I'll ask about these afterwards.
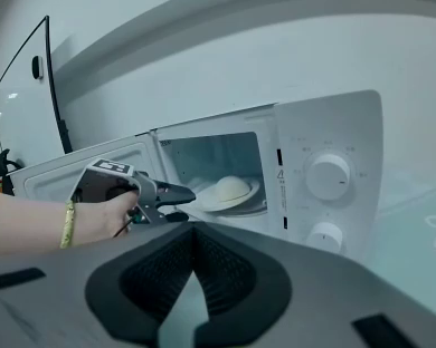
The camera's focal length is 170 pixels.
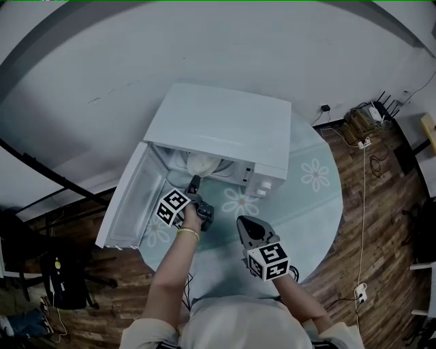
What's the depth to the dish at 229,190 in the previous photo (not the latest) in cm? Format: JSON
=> {"value_cm": 38.9}
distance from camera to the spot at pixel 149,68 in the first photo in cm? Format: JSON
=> {"value_cm": 65.6}
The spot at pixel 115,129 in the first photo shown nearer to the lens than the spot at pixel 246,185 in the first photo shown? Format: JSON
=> {"value": false}
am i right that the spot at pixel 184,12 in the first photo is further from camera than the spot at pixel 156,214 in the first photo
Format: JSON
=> {"value": true}
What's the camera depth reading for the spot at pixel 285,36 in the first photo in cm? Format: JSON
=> {"value_cm": 52.3}
